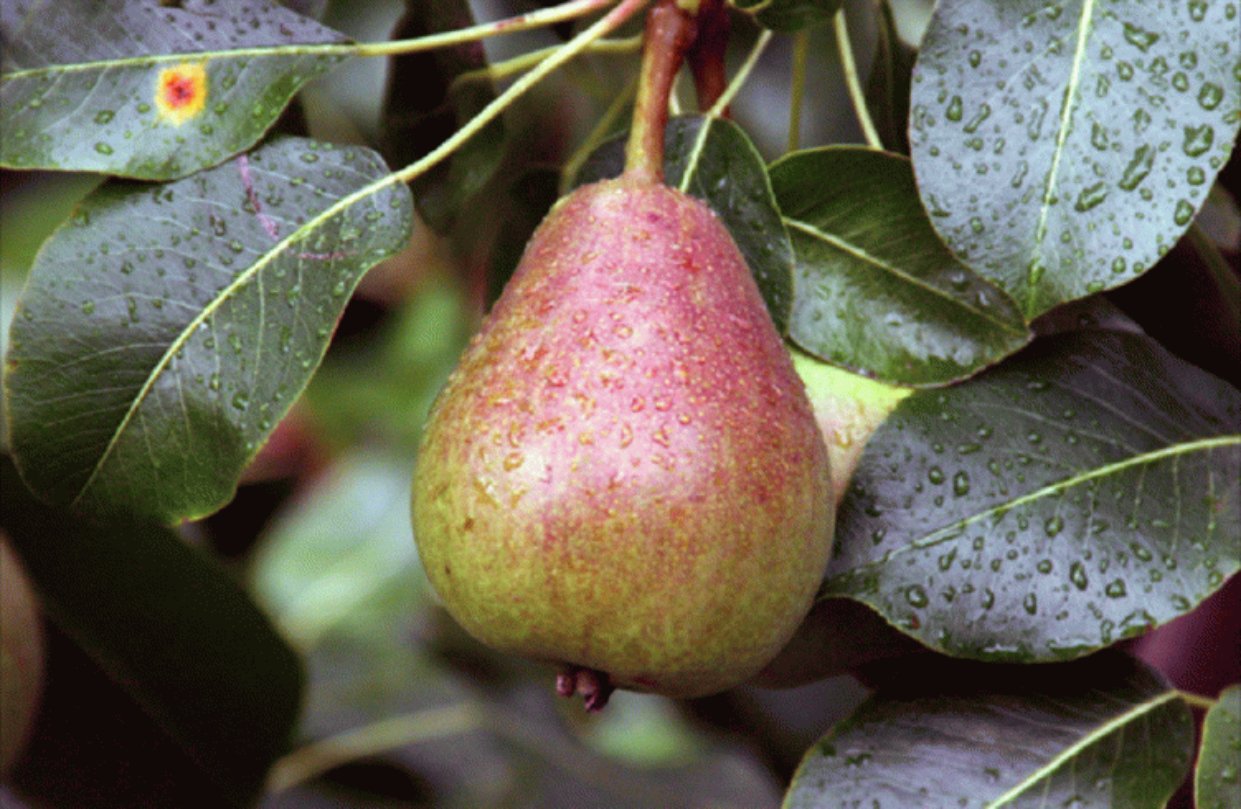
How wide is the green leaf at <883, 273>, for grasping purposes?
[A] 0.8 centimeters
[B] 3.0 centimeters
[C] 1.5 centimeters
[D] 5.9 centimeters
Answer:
B
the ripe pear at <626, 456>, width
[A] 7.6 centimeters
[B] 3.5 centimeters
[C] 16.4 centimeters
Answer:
A
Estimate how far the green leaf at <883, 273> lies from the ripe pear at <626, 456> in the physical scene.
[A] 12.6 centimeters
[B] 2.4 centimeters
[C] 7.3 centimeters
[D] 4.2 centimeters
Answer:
C
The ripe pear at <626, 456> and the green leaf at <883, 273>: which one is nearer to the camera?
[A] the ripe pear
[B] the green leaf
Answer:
A
